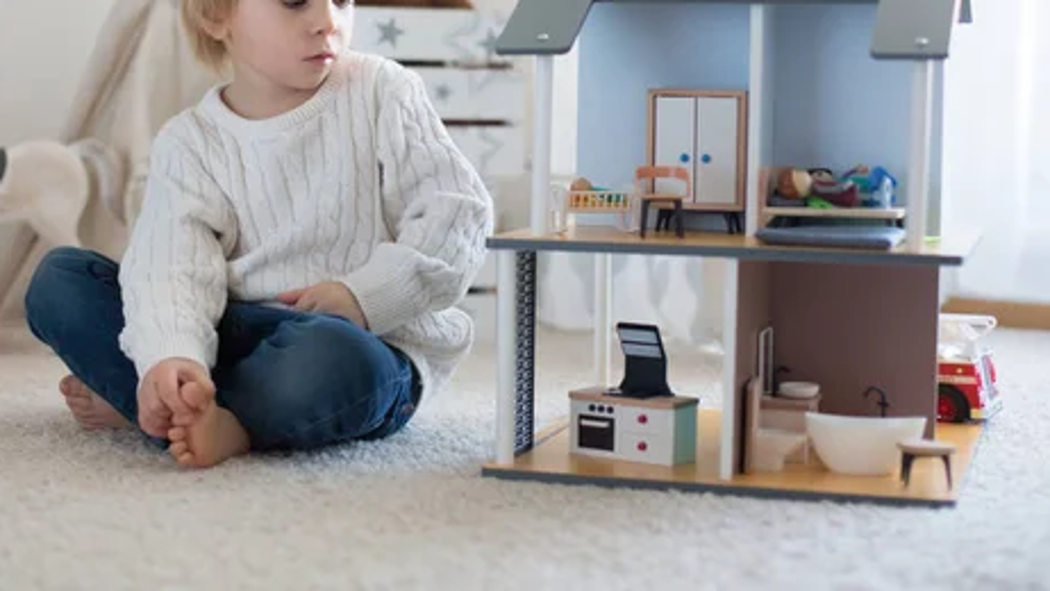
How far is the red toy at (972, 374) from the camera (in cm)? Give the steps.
Opposite edges: (966, 314), (968, 421)
True size ≈ 11.0 cm
Size in pixels = √((968 - 966)² + (421 - 314)²) = 107 px
Focal length ≈ 1700 px
Distance = focal length · true size / size in pixels = 1700 · 11.0 / 107 = 174.8 cm
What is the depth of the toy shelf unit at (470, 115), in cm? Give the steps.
Opposite edges: (357, 6), (526, 221)
True size ≈ 38.0 cm
Size in pixels = √((526 - 357)² + (221 - 6)²) = 273 px
Distance = focal length · true size / size in pixels = 1700 · 38.0 / 273 = 236.6 cm
